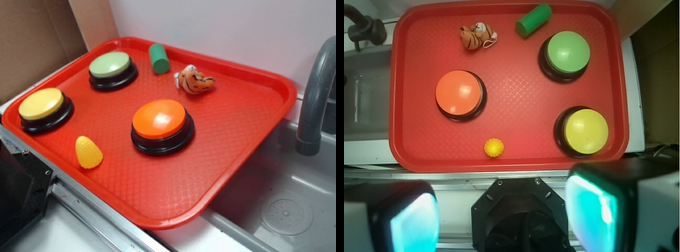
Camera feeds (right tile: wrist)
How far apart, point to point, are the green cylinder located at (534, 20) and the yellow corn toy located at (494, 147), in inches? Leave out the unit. 8.9
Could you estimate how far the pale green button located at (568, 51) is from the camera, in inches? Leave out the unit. 10.8
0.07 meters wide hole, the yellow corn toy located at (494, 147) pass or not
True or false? True.
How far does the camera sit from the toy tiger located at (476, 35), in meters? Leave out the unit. 0.285
